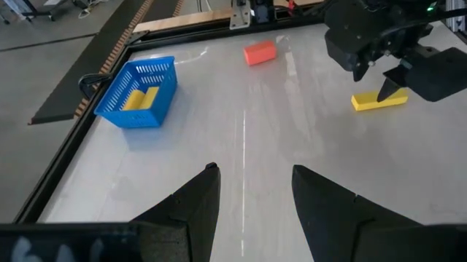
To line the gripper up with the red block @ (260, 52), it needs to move four centimetres to the right.
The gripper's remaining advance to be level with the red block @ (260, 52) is forty-two centimetres.
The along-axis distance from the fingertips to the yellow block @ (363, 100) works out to twenty-seven centimetres.
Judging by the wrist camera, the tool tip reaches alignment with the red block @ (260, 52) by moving up.
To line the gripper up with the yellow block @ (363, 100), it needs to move nineteen centimetres to the right.
